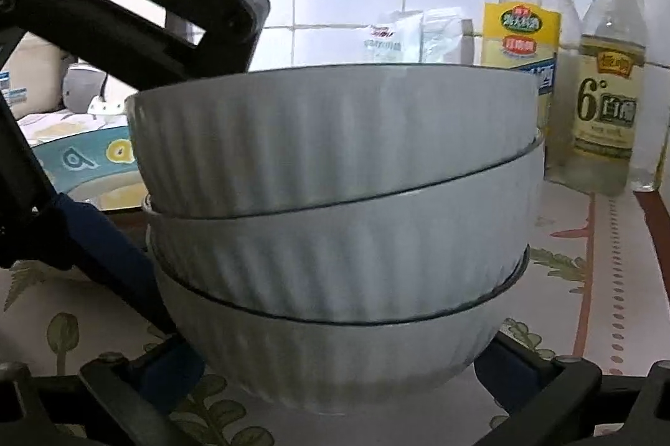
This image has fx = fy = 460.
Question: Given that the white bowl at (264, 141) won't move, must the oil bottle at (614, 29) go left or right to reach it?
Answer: Left

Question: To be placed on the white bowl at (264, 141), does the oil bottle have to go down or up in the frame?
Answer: Down

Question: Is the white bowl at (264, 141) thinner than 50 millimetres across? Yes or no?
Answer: Yes

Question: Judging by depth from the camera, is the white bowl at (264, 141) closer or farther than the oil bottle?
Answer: Closer

